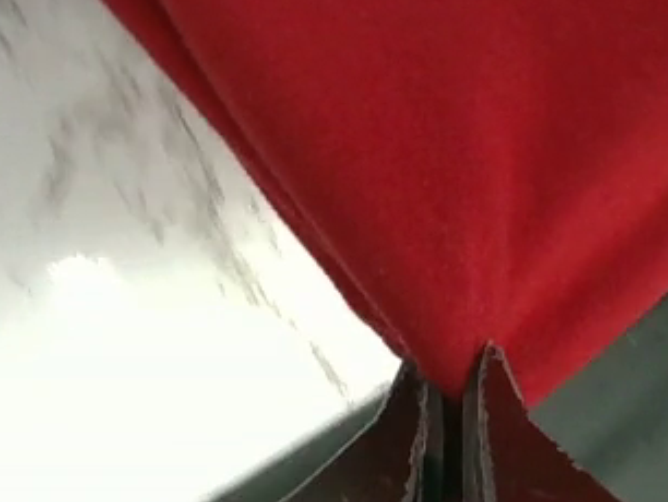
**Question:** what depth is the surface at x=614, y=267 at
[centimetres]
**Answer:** I'd estimate 18.2 centimetres.

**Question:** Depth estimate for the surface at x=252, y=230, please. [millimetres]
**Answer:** Somewhere near 244 millimetres.

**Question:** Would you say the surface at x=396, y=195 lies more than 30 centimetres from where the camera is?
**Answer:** No.

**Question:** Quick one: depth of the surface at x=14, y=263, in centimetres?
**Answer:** Approximately 20.9 centimetres.

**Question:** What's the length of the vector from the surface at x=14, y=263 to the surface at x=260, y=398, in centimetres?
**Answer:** roughly 7.9 centimetres

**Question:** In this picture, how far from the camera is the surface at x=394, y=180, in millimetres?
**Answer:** It's 145 millimetres away.

